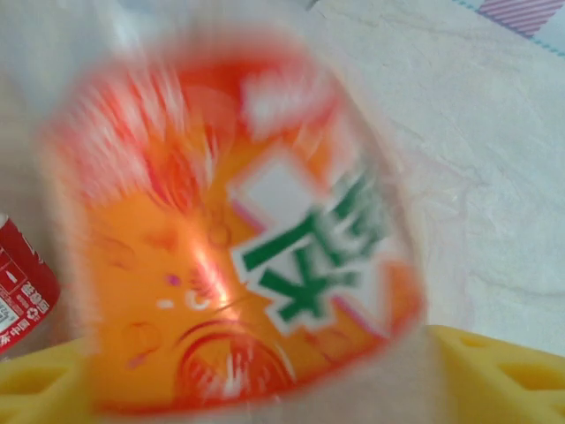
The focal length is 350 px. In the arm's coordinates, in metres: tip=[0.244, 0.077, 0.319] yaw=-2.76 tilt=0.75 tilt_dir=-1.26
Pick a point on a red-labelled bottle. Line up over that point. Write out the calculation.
Red-labelled bottle: pixel (22, 288)
Spot straight below the gripper: (261, 324)
Offset right in the image ≈ -0.118 m
Offset up in the image ≈ 0.020 m
Image right, in the arm's axes = (cos(yaw), sin(yaw)) = (cos(-2.76), sin(-2.76)) = (-0.928, -0.372)
Image up, in the arm's axes = (-sin(yaw), cos(yaw)) = (0.372, -0.928)
Move = offset right × image right + offset up × image up = -0.118 × (-0.928, -0.372) + 0.020 × (0.372, -0.928) = (0.117, 0.025) m
New position = tip + move = (0.244, 0.077) + (0.117, 0.025) = (0.361, 0.102) m
Distance to move = √(0.117² + 0.025²) = 0.120 m
Lined up to begin with (within 0.02 m)? 0.120 ≥ 0.02, so no
